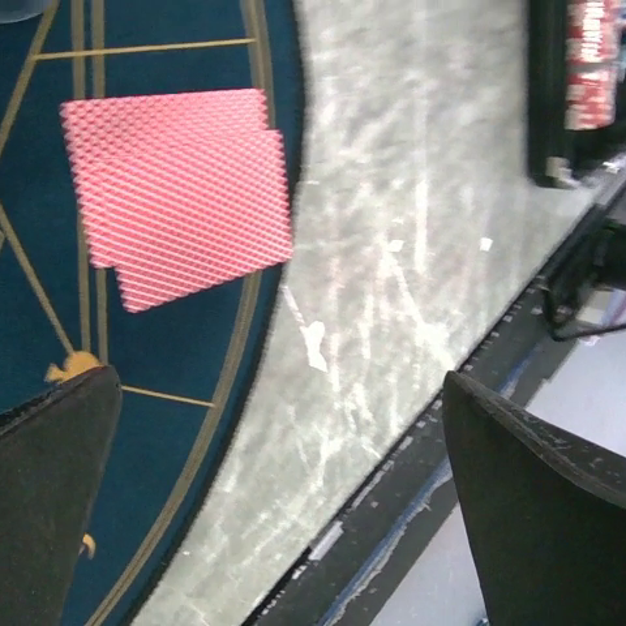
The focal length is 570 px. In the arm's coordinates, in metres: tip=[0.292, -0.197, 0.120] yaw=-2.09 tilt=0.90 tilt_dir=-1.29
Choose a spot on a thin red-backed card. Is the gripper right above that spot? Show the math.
Thin red-backed card: at (185, 209)
Going straight down, the gripper lands at: (107, 299)
Gap right in the image ≈ 0.037 m
Gap up in the image ≈ 0.034 m
Image right, in the arm's axes = (cos(yaw), sin(yaw)) = (cos(-2.09), sin(-2.09)) = (-0.496, -0.868)
Image up, in the arm's axes = (-sin(yaw), cos(yaw)) = (0.868, -0.496)
Move = gap right × image right + gap up × image up = 0.037 × (-0.496, -0.868) + 0.034 × (0.868, -0.496) = (0.011, -0.049) m
Target = tip + move = (0.292, -0.197) + (0.011, -0.049) = (0.303, -0.246) m
Length of the move = √(0.011² + (-0.049)²) = 0.050 m
Lined up (within 0.02 m)? 0.050 ≥ 0.02, so no
